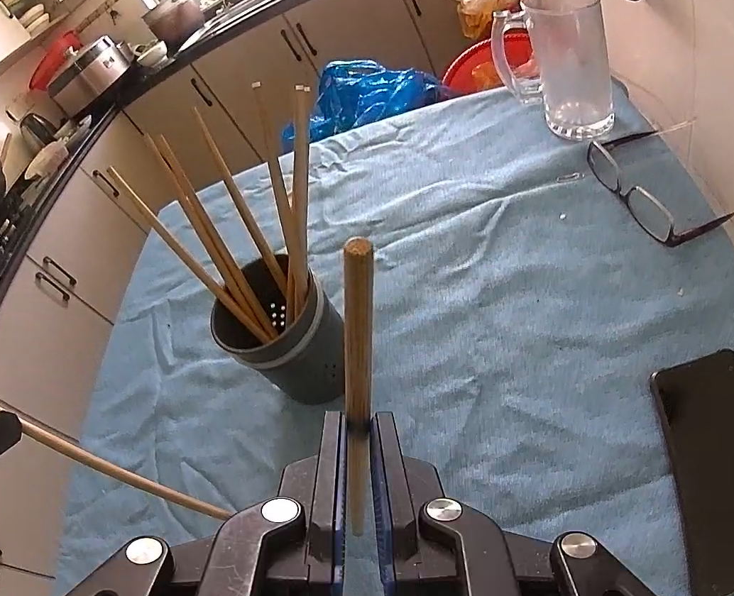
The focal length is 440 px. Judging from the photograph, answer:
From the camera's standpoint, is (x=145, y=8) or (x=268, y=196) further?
(x=145, y=8)

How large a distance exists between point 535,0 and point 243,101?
1.288 meters

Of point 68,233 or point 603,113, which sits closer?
point 603,113

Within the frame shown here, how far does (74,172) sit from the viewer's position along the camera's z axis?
111.4cm

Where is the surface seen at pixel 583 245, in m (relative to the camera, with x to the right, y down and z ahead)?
(0.182, -0.045, 0.333)

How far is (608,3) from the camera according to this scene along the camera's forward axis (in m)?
0.529

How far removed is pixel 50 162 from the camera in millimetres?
1158

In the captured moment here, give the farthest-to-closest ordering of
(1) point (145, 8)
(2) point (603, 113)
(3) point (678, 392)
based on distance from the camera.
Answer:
(1) point (145, 8)
(2) point (603, 113)
(3) point (678, 392)

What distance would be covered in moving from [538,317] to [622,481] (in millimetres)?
139

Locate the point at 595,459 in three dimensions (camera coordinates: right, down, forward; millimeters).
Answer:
(148, 102, 240)

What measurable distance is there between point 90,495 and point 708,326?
600mm

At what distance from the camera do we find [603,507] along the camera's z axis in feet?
0.722

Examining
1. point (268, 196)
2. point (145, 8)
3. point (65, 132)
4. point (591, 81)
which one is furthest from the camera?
point (145, 8)

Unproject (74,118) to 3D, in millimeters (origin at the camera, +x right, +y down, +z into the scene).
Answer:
(-1144, -724, 1331)

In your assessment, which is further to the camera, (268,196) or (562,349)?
(268,196)

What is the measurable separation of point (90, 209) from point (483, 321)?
51.47 inches

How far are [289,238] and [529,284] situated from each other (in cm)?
19.2

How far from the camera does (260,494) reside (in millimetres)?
315

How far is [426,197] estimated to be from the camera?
17.03 inches

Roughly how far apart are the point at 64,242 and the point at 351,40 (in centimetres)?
108.5

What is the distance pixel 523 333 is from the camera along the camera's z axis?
0.312 metres

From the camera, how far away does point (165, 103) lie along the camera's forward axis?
1.366 metres

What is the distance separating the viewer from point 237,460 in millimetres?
341
